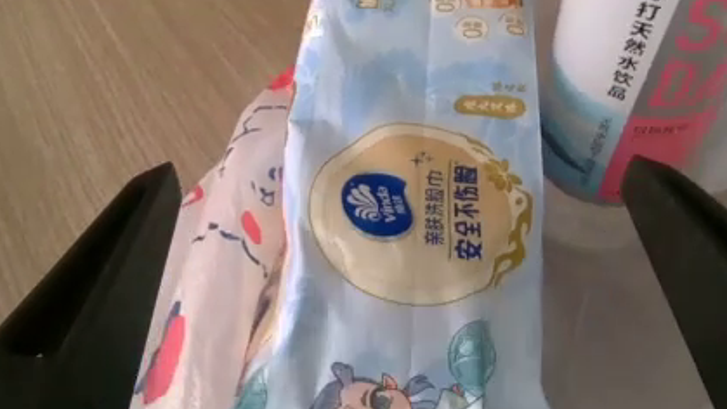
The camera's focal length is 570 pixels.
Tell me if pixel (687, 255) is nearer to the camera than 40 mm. Nope
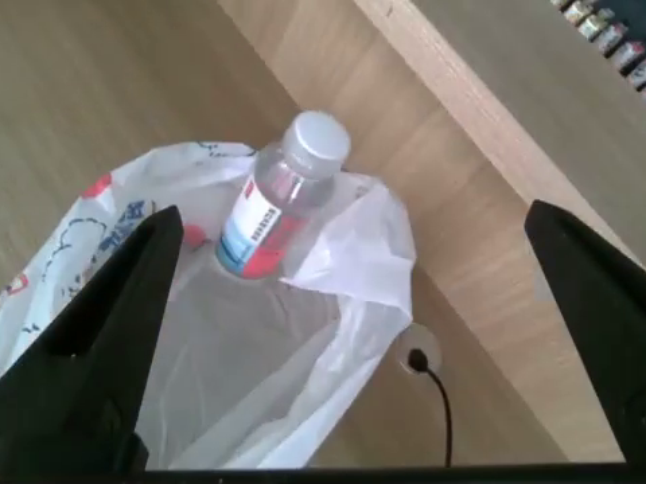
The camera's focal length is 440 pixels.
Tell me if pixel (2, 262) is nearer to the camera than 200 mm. Nope
